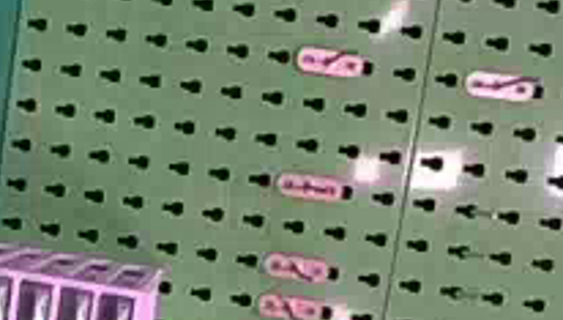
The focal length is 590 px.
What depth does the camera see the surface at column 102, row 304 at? The camera is 56.1 centimetres from the surface at column 102, row 304.
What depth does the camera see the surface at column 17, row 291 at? The camera is 54.0 centimetres from the surface at column 17, row 291.
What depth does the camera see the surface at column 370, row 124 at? The camera is 73.5 centimetres from the surface at column 370, row 124.
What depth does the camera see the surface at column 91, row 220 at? The camera is 70.1 centimetres from the surface at column 91, row 220.
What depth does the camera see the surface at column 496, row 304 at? The camera is 75.8 centimetres from the surface at column 496, row 304.
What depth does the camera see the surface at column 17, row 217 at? The camera is 69.1 centimetres from the surface at column 17, row 217.
